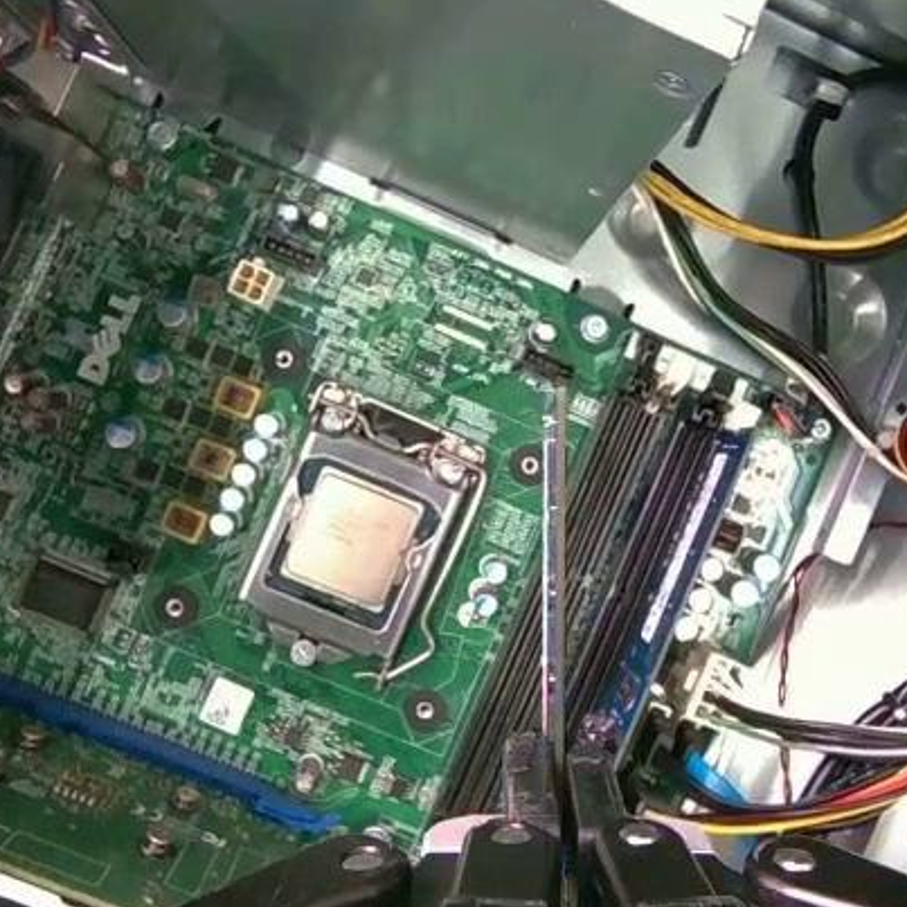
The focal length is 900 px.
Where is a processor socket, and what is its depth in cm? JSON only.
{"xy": [374, 514], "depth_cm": 24.6}
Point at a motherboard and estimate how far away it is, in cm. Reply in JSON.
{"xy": [194, 613], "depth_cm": 24.7}
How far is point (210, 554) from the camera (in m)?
0.248
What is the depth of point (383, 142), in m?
0.221
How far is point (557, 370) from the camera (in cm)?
24.8
